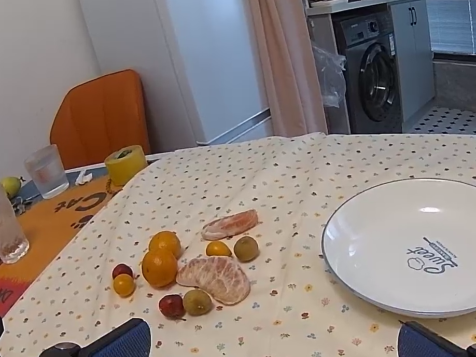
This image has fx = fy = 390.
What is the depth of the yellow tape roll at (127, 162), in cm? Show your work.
Physical span ≈ 7.9 cm
Edge pixels: (108, 174), (145, 155)
Span in the image = √((145 - 108)² + (174 - 155)²) = 42 px
Distance = focal length · physical span / span in the image = 390 · 7.9 / 42 = 73.4 cm
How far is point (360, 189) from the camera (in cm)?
50.5
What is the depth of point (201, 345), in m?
0.340
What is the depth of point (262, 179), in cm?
57.4
